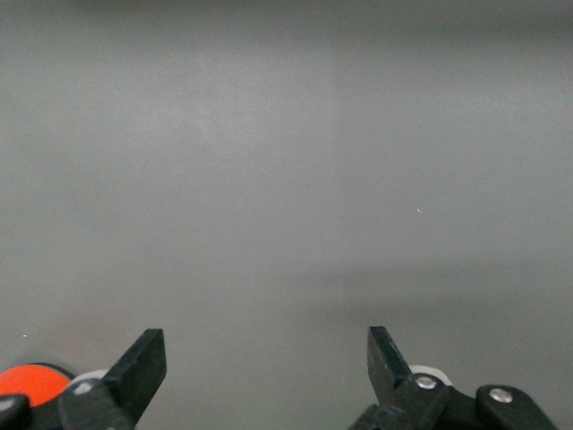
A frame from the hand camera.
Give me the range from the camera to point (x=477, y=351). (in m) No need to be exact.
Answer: Its depth is about 0.61 m.
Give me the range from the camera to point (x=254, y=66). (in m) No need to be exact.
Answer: Its depth is about 0.55 m.
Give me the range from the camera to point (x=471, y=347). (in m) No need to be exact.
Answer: Its depth is about 0.60 m.
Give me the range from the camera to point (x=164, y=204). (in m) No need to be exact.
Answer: Its depth is about 0.58 m.
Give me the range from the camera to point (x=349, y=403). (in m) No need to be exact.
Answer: Its depth is about 0.62 m.
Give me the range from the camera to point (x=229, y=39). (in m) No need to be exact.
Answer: Its depth is about 0.55 m.
